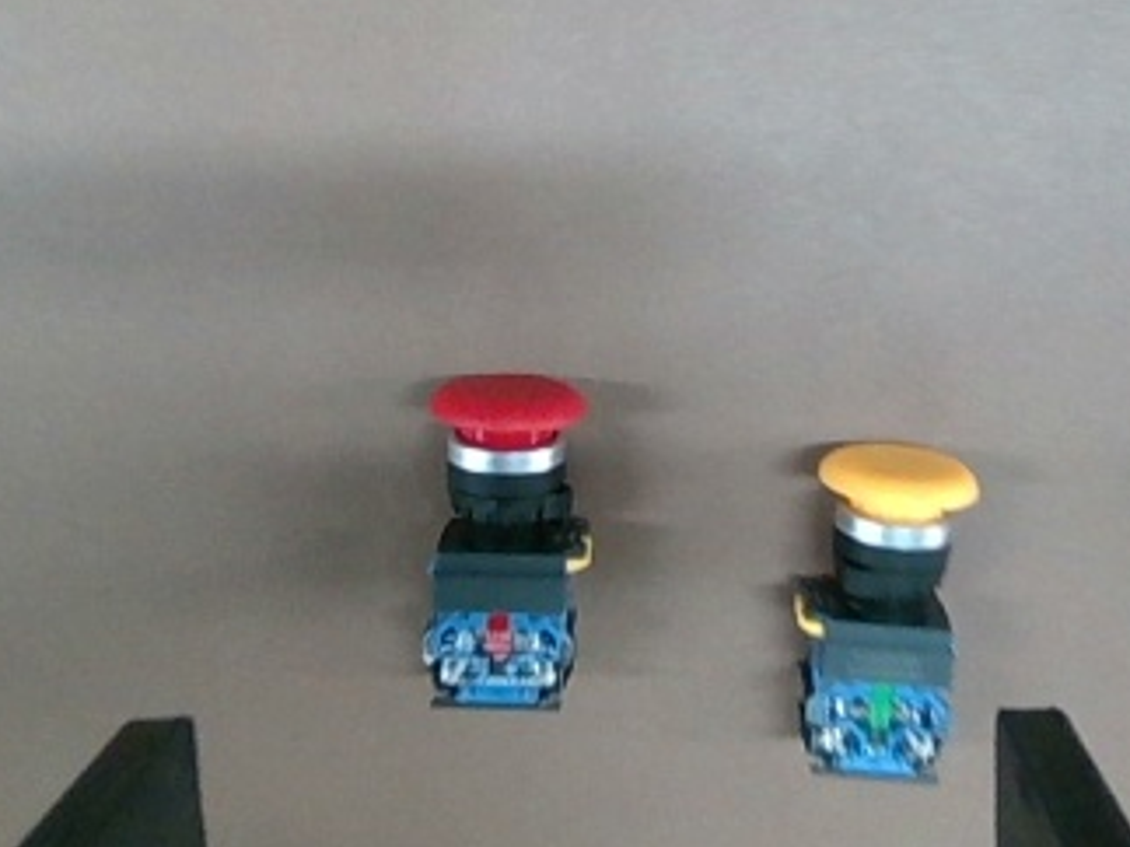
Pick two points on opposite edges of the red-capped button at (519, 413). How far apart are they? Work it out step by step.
Real size ≈ 3.4 cm
Endpoints: (435, 413), (582, 413)
Size in the image = 582 − 435 = 147 px
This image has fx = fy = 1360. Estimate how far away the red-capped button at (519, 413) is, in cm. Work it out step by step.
Depth = focal length × real size ÷ size in the image = 1360 × 3.4 ÷ 147 = 31.5 cm
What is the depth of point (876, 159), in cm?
33.6
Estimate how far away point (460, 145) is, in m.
0.34
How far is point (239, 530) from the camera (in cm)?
34.6
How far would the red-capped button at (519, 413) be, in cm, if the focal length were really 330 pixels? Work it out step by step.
Depth = focal length × real size ÷ size in the image = 330 × 3.4 ÷ 147 = 7.6 cm
